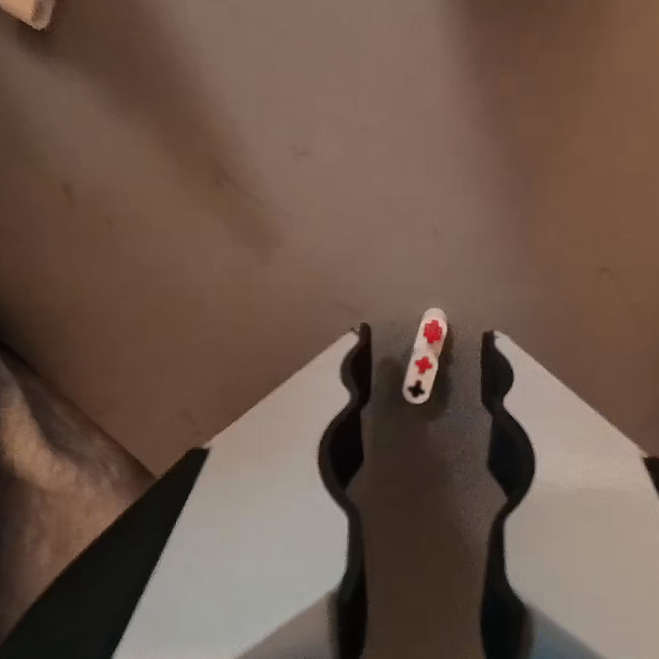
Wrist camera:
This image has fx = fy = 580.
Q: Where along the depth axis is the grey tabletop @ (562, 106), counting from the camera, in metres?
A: About 0.142 metres from the camera.
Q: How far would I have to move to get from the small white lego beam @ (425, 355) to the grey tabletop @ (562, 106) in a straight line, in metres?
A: Approximately 0.071 metres.
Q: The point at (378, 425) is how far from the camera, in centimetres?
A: I'd estimate 18.0 centimetres.
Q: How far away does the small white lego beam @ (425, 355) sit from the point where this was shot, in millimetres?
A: 156 millimetres, roughly.
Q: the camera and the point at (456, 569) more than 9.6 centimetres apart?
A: yes
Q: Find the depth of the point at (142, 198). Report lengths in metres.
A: Maybe 0.176 metres.
